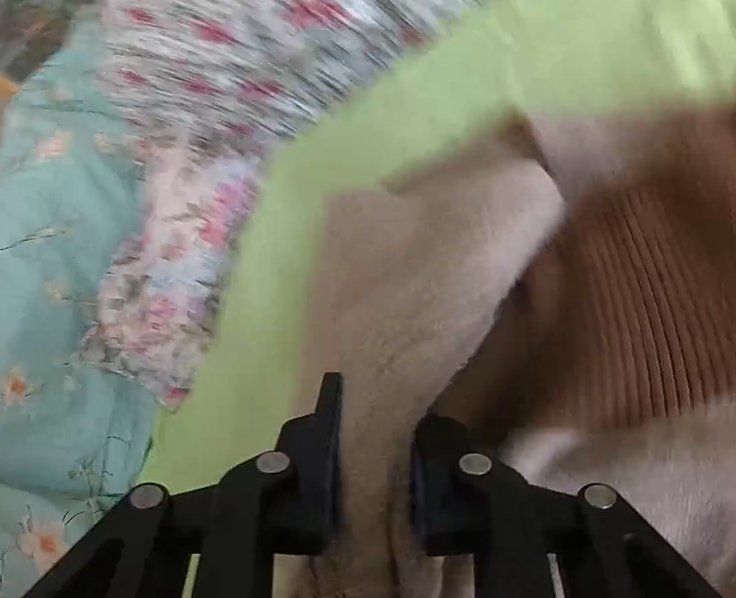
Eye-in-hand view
> Estimate the distance from the camera to the turquoise flowered cover at 25,320. [mm] Roughly is fine. Spell it out.
four hundred seventy-seven millimetres
> At what distance from the camera does pixel 220,28 appear in mm? Roughly is fine. Spell it out.
three hundred thirteen millimetres
> Depth comparison between pixel 286,58 and pixel 33,392: which is farther?
pixel 33,392
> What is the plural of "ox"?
Oxen
> I want to know how far pixel 153,297 is from the camera. [mm] Roughly is fine. Spell it out.
five hundred fifty-seven millimetres
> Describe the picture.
A black two-fingered gripper reaches over beige and brown fabric lying on a plain light green cloth, with flowered fabrics to the left and at the top.
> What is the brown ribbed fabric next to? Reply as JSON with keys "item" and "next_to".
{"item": "brown ribbed fabric", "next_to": "beige fuzzy fabric"}
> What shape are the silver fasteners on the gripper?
Round, like small discs
